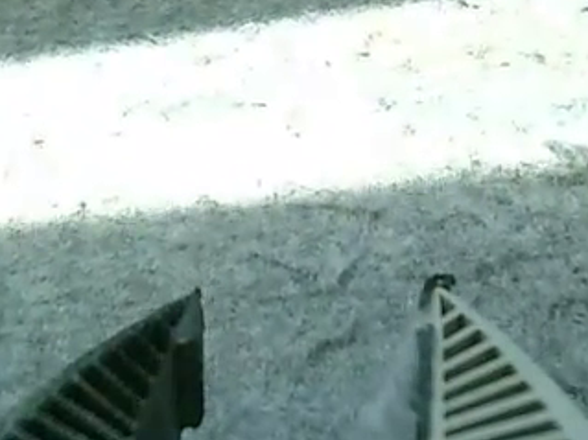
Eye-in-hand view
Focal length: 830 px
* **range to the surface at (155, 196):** 9.9 inches
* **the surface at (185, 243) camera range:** 9.7 inches
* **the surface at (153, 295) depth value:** 9.3 inches
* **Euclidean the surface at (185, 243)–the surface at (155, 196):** 0.8 inches
